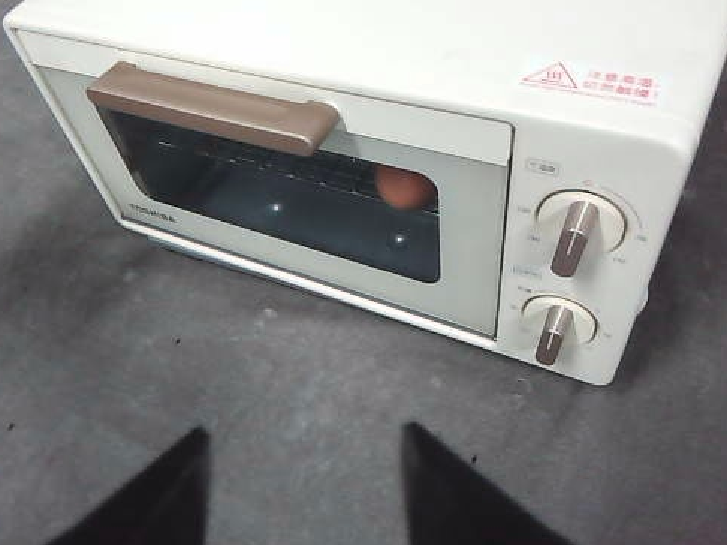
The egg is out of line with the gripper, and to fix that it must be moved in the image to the left.
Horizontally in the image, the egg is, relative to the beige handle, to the right.
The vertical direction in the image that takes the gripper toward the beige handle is up.
